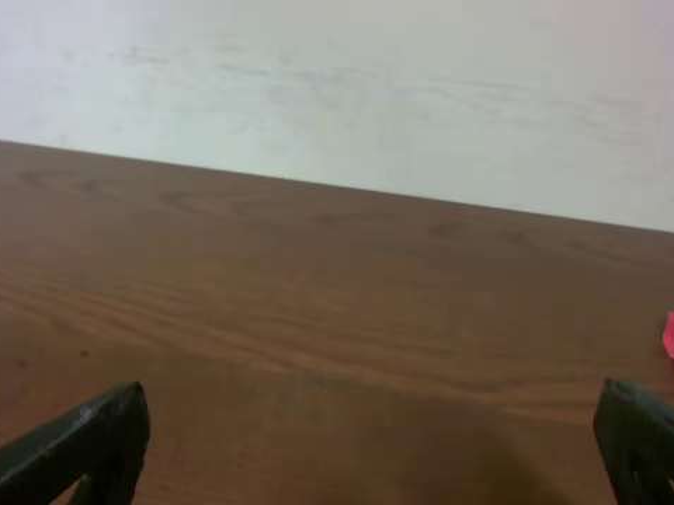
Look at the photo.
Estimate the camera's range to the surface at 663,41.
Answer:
46.0 centimetres
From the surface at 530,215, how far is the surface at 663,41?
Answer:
23.3 centimetres
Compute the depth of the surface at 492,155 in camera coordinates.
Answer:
56.0 centimetres
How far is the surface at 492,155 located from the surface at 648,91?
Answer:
18.1 centimetres
